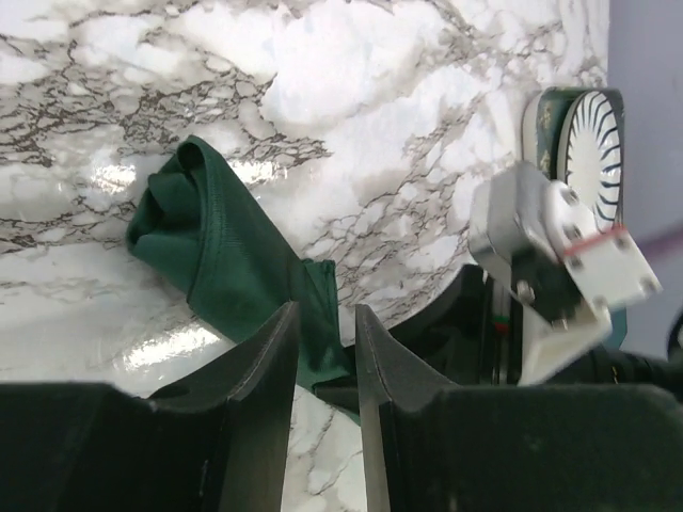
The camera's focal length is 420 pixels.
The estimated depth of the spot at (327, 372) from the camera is 23.7 cm.
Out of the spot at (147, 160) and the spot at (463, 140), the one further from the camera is the spot at (463, 140).
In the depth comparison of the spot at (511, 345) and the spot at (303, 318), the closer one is the spot at (511, 345).
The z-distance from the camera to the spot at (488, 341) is 17.6 cm.
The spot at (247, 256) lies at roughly 19.7 cm from the camera.
